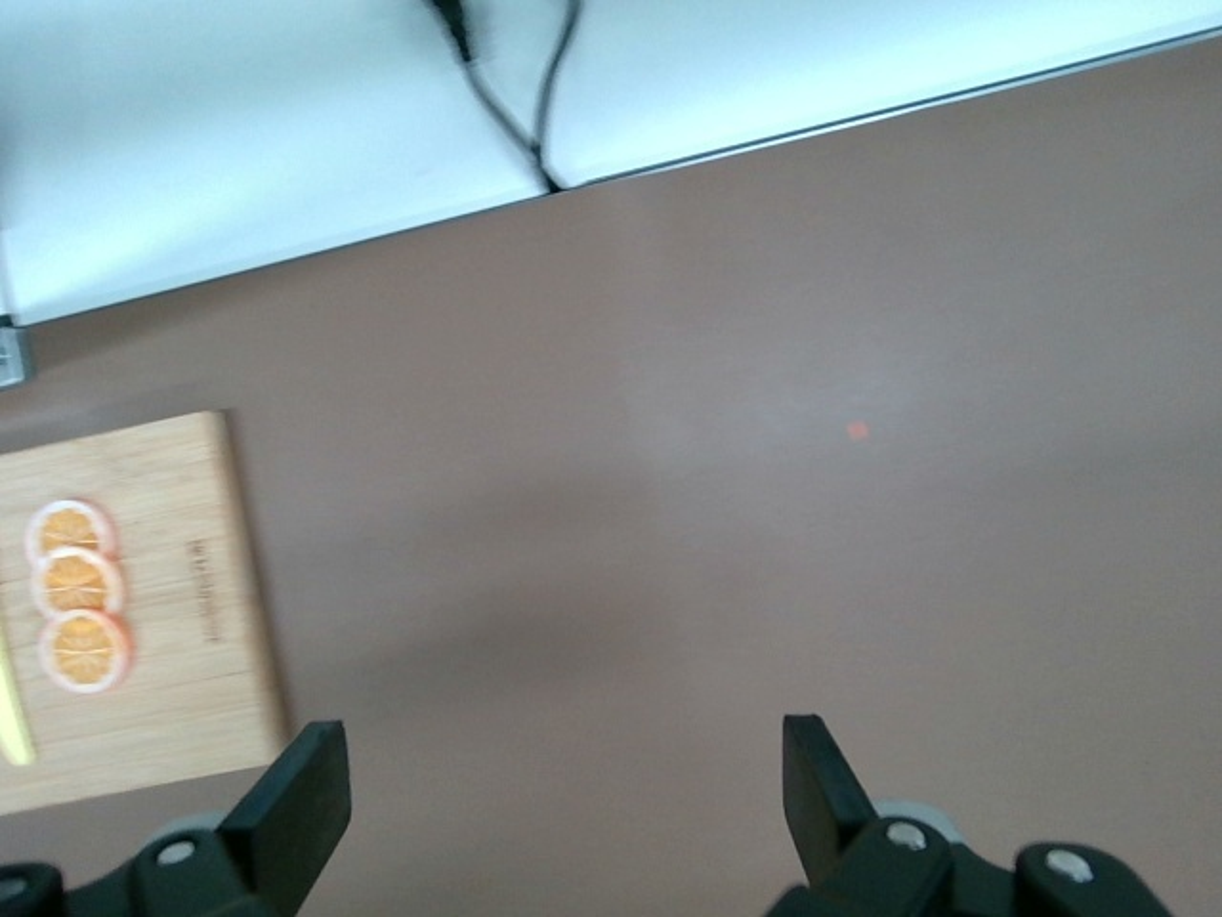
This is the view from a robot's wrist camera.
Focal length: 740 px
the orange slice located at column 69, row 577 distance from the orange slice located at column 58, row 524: 3.6 centimetres
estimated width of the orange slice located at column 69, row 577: 4.0 centimetres
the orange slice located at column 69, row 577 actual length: 6.0 centimetres
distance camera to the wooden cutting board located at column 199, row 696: 48.0 centimetres
